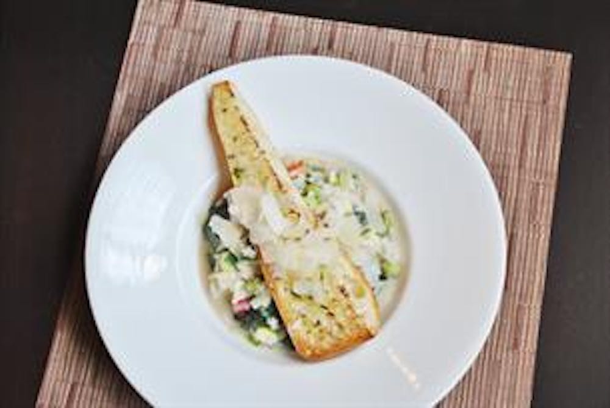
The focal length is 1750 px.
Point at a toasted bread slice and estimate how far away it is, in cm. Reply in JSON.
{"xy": [337, 283], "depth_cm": 105.9}
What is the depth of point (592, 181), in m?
1.13
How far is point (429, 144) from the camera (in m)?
1.08
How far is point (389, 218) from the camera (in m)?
1.09
